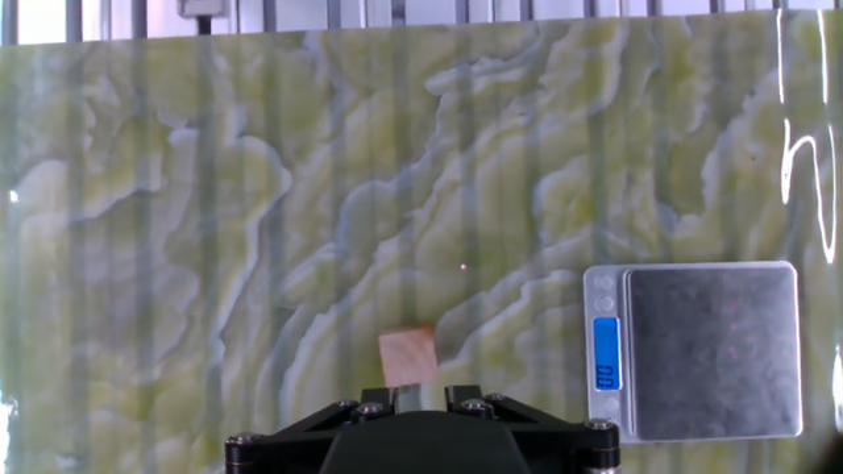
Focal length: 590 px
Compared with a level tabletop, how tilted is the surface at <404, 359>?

Around 1 degree.

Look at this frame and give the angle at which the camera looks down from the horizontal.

Around 87 degrees.

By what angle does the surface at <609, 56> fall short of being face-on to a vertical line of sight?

Around 0 degrees.

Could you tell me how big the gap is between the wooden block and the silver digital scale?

Around 3.6 in.

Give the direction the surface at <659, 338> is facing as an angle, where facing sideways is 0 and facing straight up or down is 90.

Around 87 degrees.

